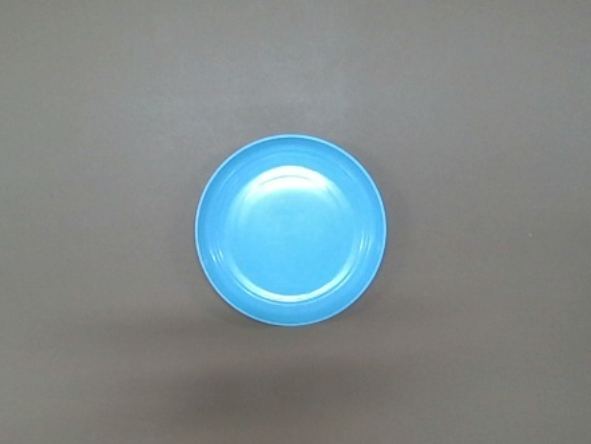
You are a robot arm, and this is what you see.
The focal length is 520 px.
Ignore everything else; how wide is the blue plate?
The blue plate has a width of 198 millimeters.
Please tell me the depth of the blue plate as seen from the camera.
From the lens, the blue plate is about 553 millimeters away.
